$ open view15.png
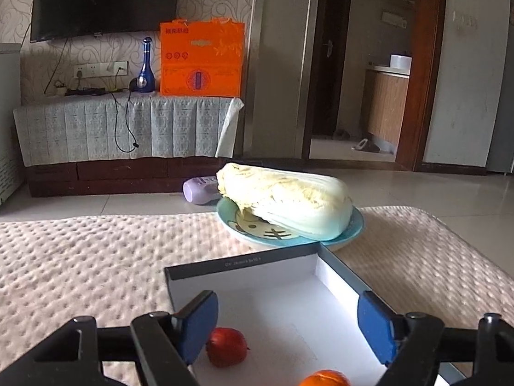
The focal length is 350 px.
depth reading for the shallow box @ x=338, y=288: 359 mm
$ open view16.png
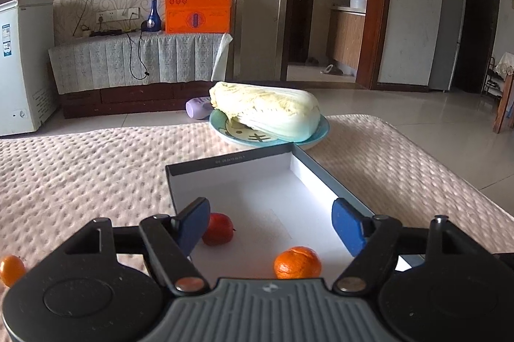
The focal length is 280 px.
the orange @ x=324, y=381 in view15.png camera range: 220 mm
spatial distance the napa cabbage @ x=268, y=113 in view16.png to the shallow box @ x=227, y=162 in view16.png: 126 mm
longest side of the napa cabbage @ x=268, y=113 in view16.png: 192 mm
